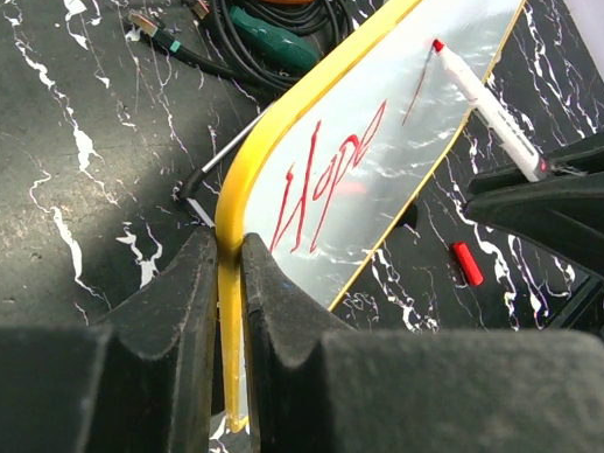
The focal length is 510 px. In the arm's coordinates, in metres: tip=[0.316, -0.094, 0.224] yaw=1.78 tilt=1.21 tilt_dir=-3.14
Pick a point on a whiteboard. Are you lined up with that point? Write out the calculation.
Whiteboard: at (345, 146)
Going straight down, the gripper lands at: (80, 283)
Error right in the picture ≈ 0.045 m
Error up in the picture ≈ 0.035 m
Picture right, in the arm's axes = (cos(yaw), sin(yaw)) = (cos(1.78), sin(1.78)) = (-0.208, 0.978)
Picture up, in the arm's axes = (-sin(yaw), cos(yaw)) = (-0.978, -0.208)
Move = error right * picture right + error up * picture up = 0.045 * (-0.208, 0.978) + 0.035 * (-0.978, -0.208) = (-0.044, 0.037) m
New position = tip + move = (0.316, -0.094) + (-0.044, 0.037) = (0.272, -0.057) m
Distance to move = sqrt((-0.044)^2 + 0.037^2) = 0.057 m
Lined up (within 0.02 m)? 0.057 >= 0.02, so no
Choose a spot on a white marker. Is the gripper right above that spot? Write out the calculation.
White marker: at (497, 119)
Going straight down, the gripper lands at: (80, 283)
Error right in the picture ≈ 0.129 m
Error up in the picture ≈ 0.060 m
Picture right, in the arm's axes = (cos(yaw), sin(yaw)) = (cos(1.78), sin(1.78)) = (-0.208, 0.978)
Picture up, in the arm's axes = (-sin(yaw), cos(yaw)) = (-0.978, -0.208)
Move = error right * picture right + error up * picture up = 0.129 * (-0.208, 0.978) + 0.060 * (-0.978, -0.208) = (-0.086, 0.114) m
New position = tip + move = (0.316, -0.094) + (-0.086, 0.114) = (0.230, 0.020) m
Distance to move = sqrt((-0.086)^2 + 0.114^2) = 0.143 m
Lined up (within 0.02 m)? 0.143 >= 0.02, so no
